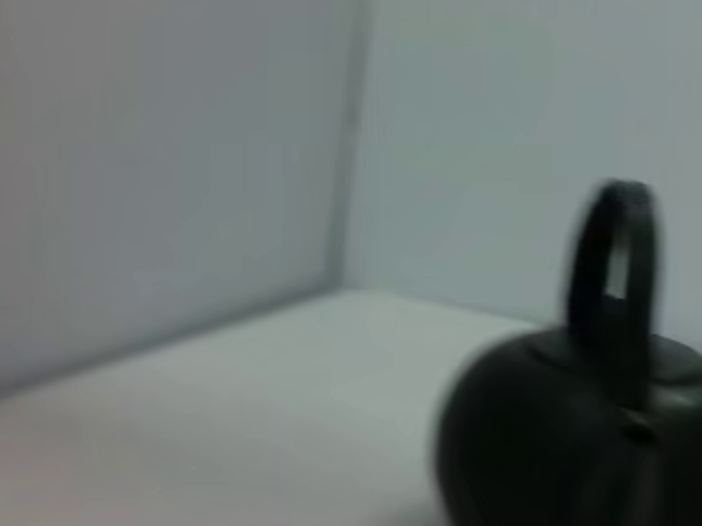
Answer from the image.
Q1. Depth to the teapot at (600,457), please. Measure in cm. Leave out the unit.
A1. 42.0

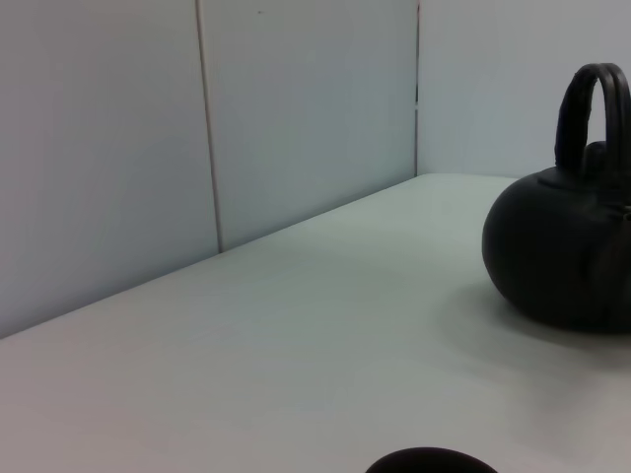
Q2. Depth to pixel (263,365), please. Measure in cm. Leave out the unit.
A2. 34.9

